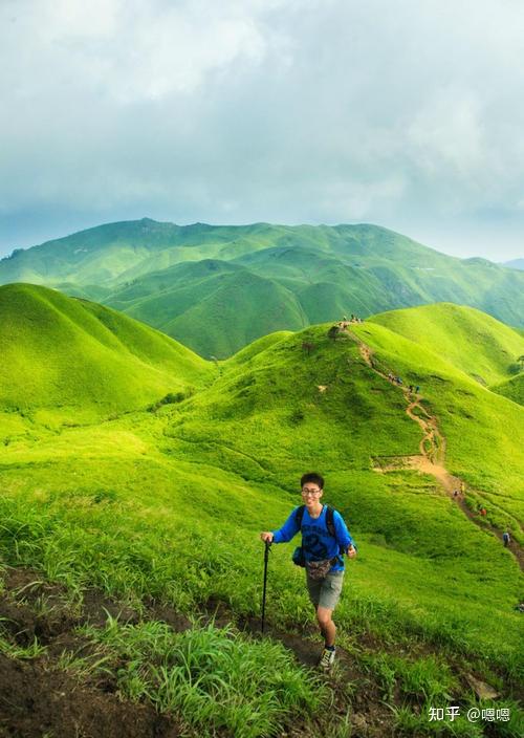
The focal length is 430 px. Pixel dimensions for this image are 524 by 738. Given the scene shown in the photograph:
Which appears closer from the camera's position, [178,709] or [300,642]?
[178,709]

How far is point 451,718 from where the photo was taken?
7863mm

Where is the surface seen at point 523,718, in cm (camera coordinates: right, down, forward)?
(508, 679, 828)

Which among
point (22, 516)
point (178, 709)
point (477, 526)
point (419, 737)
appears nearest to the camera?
point (178, 709)

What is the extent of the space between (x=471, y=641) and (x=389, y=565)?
79.2 feet

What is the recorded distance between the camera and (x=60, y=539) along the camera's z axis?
10.2 m

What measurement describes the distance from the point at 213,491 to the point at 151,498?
8699mm

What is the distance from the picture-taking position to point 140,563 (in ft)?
35.6

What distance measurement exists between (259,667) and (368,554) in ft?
110

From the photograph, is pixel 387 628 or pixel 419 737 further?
pixel 387 628

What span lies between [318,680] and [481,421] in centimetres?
6891

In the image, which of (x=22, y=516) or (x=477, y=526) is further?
(x=477, y=526)

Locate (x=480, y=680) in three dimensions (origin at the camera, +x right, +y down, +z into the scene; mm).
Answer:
(5208, 7431, 10164)

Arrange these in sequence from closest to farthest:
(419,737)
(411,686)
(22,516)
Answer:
(419,737), (411,686), (22,516)

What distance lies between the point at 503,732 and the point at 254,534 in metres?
19.9

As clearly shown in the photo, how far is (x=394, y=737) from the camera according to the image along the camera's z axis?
7.24m

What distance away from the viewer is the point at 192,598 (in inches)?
397

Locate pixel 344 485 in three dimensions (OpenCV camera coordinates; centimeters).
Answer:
(1024, 1454, 5306)

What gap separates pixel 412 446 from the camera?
199 ft

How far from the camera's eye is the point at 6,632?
270 inches

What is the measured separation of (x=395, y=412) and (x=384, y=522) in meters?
25.7

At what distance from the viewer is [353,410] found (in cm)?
6969

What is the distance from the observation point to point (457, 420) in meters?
67.0
